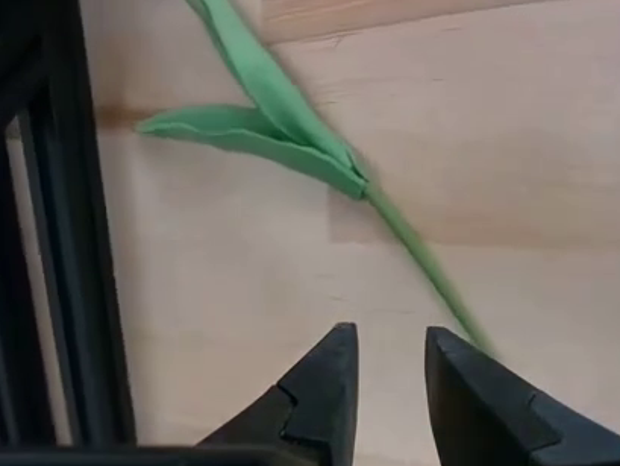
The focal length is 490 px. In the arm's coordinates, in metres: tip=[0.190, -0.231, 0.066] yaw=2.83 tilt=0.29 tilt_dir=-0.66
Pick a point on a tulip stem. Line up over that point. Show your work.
Tulip stem: at (428, 273)
Going straight down, the gripper lands at: (435, 270)
Error right in the image ≈ -0.003 m
Error up in the image ≈ -0.002 m
Image right, in the arm's axes = (cos(yaw), sin(yaw)) = (cos(2.83), sin(2.83)) = (-0.952, 0.307)
Image up, in the arm's axes = (-sin(yaw), cos(yaw)) = (-0.307, -0.952)
Move = error right × image right + error up × image up = -0.003 × (-0.952, 0.307) + (-0.002) × (-0.307, -0.952) = (0.003, 0.001) m
Target = tip + move = (0.190, -0.231) + (0.003, 0.001) = (0.193, -0.230) m
Distance to move = √(0.003² + 0.001²) = 0.003 m
Lined up before the move (within 0.02 m)? 0.003 < 0.02, so yes
